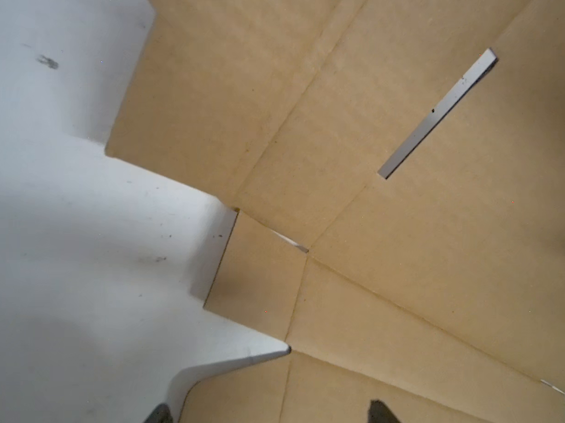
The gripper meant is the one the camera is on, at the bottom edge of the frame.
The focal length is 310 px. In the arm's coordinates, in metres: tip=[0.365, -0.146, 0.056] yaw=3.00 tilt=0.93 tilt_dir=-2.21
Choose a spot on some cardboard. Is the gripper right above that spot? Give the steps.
Cardboard: pixel (257, 282)
Where the gripper would land: (207, 399)
Offset right in the image: about 0.022 m
Offset up in the image: about 0.048 m
Image right, in the arm's axes = (cos(yaw), sin(yaw)) = (cos(3.00), sin(3.00)) = (-0.990, 0.141)
Image up, in the arm's axes = (-sin(yaw), cos(yaw)) = (-0.141, -0.990)
Move = offset right * image right + offset up * image up = 0.022 * (-0.990, 0.141) + 0.048 * (-0.141, -0.990) = (-0.029, -0.044) m
Target = tip + move = (0.365, -0.146) + (-0.029, -0.044) = (0.336, -0.190) m
Distance to move = sqrt((-0.029)^2 + (-0.044)^2) = 0.053 m
Lined up (within 0.02 m)? 0.053 >= 0.02, so no
